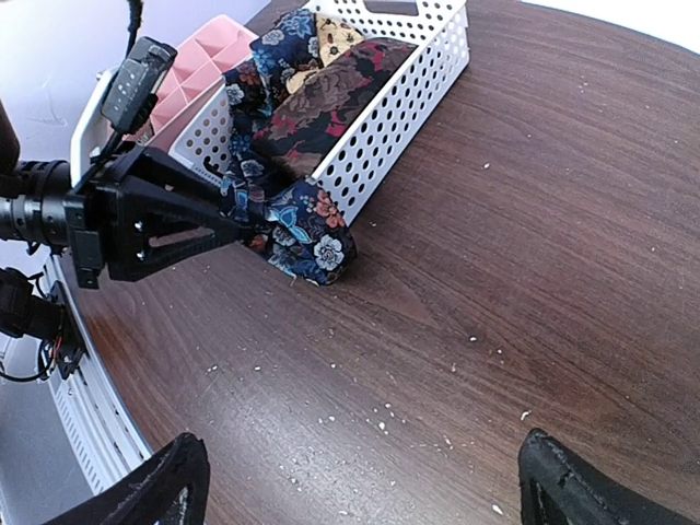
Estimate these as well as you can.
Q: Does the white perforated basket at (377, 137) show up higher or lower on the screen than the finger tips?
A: higher
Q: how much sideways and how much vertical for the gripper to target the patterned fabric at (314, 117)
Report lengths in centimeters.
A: left 3.6 centimetres and up 7.8 centimetres
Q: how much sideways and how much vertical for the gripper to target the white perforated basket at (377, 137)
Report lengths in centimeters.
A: right 1.6 centimetres and up 6.1 centimetres
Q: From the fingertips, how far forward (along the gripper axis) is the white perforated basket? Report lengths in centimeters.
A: roughly 24.9 centimetres
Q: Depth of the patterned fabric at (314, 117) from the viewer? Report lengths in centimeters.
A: roughly 28.4 centimetres
